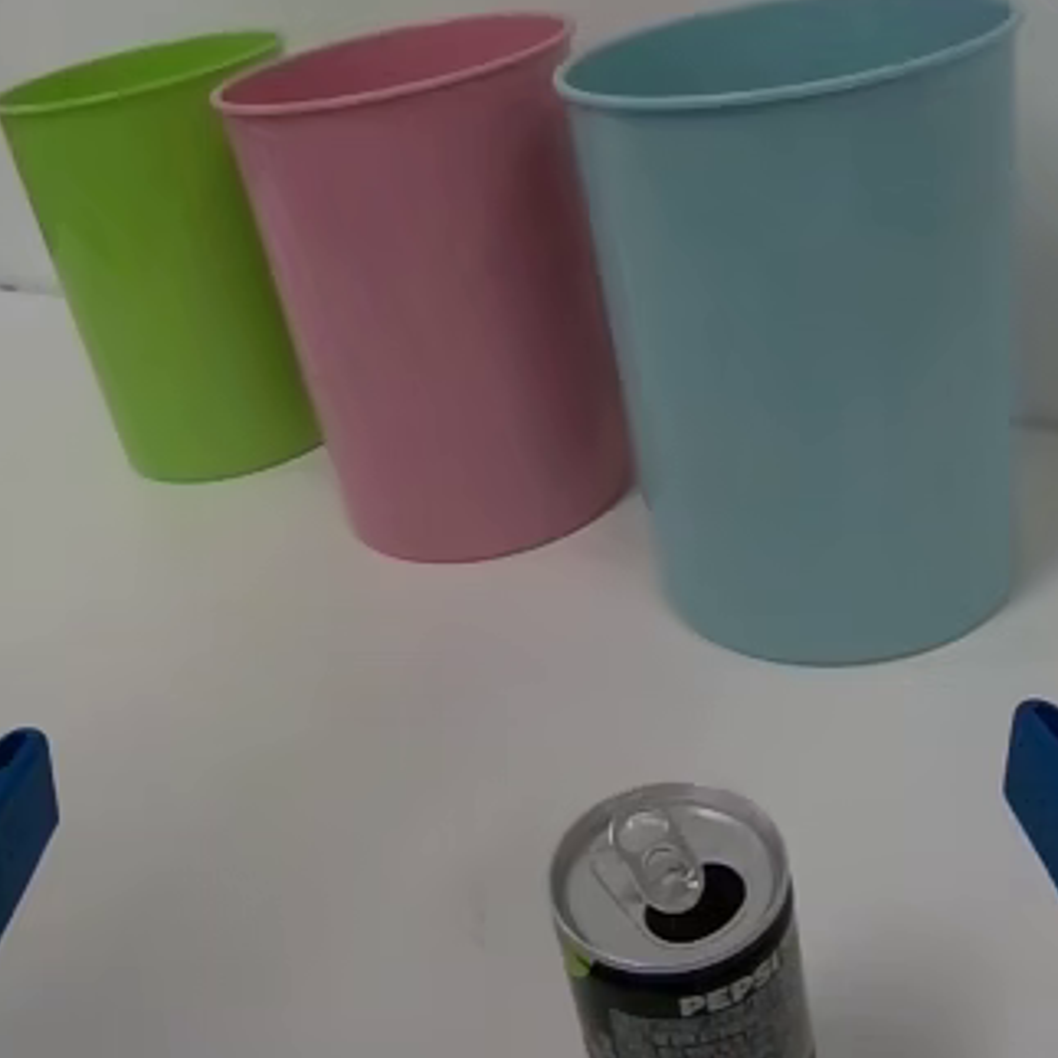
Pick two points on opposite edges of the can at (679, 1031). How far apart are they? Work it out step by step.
True span ≈ 4.9 cm
Edges: (589, 1054), (808, 999)
Span in pixels = √((808 - 589)² + (1054 - 999)²) = 226 px
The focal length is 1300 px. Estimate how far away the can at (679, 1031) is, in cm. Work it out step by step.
Depth = focal length × true span / span in pixels = 1300 × 4.9 / 226 = 28.2 cm
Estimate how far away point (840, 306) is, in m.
0.422
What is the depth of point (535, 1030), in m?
0.365
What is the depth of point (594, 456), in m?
0.606
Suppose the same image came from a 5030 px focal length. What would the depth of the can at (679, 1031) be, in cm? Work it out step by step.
Depth = focal length × true span / span in pixels = 5030 × 4.9 / 226 = 109.1 cm
